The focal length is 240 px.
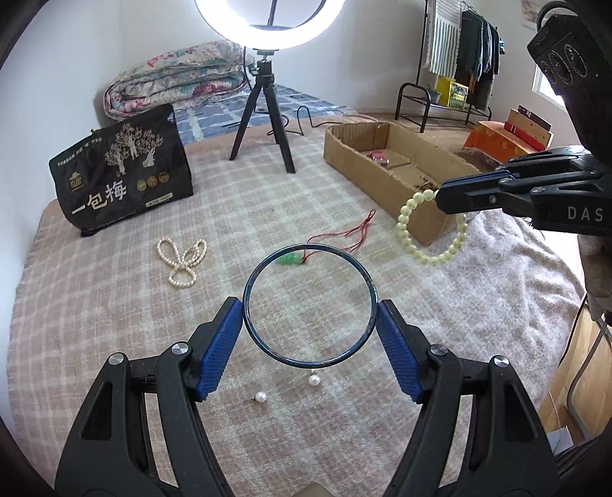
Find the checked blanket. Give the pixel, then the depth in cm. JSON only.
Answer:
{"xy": [115, 306], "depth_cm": 19.1}

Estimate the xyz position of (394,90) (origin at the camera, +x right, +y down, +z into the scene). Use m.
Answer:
(0.852, -1.450, 1.827)

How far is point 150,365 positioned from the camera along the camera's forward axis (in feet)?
0.208

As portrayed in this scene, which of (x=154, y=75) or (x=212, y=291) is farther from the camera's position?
(x=154, y=75)

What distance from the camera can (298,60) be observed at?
4.452 ft

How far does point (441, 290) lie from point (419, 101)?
1.927 m

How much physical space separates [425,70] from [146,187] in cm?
210.9

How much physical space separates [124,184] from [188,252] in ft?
0.548

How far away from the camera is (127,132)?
23.1 centimetres

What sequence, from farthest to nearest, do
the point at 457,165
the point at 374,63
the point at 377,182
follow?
1. the point at 374,63
2. the point at 457,165
3. the point at 377,182

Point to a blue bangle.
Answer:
[268, 348]

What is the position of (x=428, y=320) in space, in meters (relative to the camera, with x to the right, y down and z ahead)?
(0.119, 0.078, 0.199)

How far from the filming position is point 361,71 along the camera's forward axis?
5.213ft

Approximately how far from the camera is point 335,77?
1551mm

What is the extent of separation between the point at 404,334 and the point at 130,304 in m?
0.258

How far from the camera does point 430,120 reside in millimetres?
1905

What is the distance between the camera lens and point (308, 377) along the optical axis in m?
0.166

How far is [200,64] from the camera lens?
74.4cm

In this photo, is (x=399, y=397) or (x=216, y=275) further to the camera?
(x=216, y=275)
